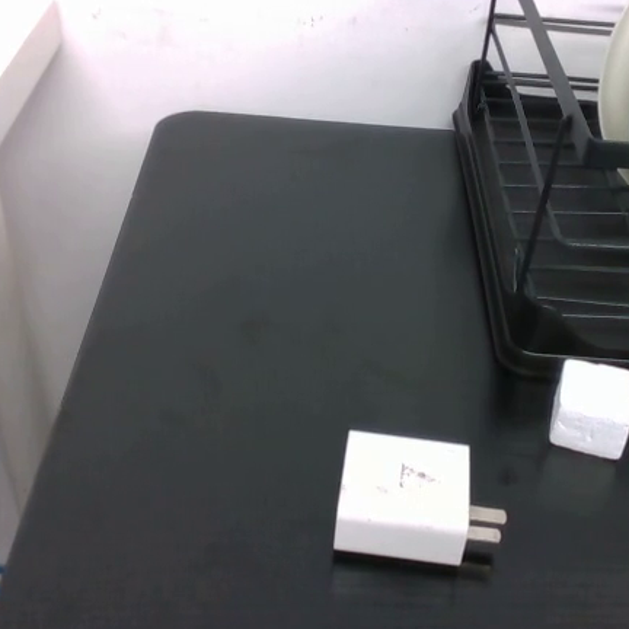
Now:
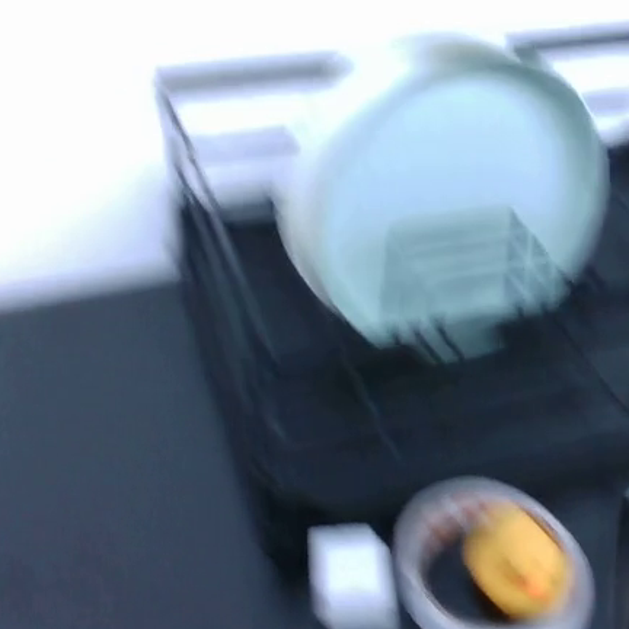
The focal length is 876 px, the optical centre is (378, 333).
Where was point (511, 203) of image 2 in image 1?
out of view
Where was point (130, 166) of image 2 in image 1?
[439, 9]
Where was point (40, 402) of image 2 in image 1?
[311, 204]
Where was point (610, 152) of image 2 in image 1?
out of view
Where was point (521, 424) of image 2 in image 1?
out of view
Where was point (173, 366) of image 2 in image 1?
[441, 204]
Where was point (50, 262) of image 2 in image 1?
[337, 96]
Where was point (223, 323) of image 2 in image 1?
[503, 169]
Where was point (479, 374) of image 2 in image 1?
out of view
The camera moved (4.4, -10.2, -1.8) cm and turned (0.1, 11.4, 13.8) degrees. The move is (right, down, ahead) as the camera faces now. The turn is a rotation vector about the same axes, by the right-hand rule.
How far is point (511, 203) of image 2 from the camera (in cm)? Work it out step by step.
Same point in image 1: out of view, so can't triangulate
Depth: about 55.9 cm
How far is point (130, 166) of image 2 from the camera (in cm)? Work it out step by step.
Same point in image 1: (439, 9)
Lens distortion: small
Corrected for the turn = (439, 9) rotated by (-0.1, -11.4, -13.8) degrees = (185, 22)
Disparity in y = 22 - 166 = -144 px
Pixels from centre = 22 - 333 = -311 px
Depth = (focal length * move down - pixels from centre * move ahead) / disparity = (876 * (-10.2) - (-311) * (-1.8)) / (-144) = (-8935.2 - 559.8) / (-144) = -9495 / (-144) = 65.9 cm
